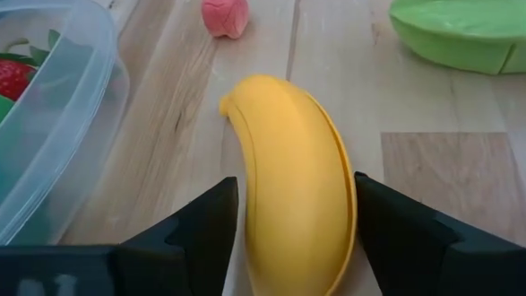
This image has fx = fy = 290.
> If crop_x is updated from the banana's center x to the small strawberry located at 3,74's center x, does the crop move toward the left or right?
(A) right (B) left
B
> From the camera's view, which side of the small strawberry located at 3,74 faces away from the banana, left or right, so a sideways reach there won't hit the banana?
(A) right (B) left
B
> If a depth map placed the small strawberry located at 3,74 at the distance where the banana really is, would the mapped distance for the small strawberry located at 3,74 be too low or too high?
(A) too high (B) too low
B
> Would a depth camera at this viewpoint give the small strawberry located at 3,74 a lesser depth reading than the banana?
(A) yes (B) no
B
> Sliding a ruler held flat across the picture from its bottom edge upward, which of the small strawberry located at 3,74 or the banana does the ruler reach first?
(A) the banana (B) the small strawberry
A
